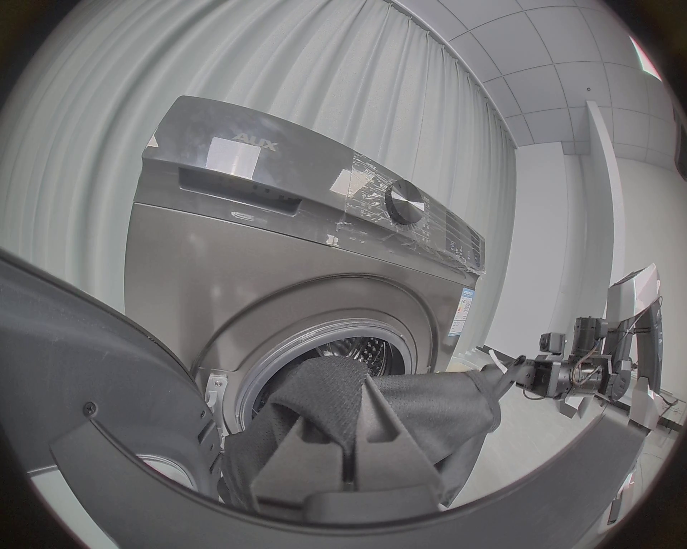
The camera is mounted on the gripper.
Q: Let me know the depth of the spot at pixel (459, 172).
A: 1.094m
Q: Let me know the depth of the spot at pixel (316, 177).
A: 0.176m
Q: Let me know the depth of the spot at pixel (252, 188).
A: 0.154m
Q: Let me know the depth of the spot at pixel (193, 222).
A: 0.140m
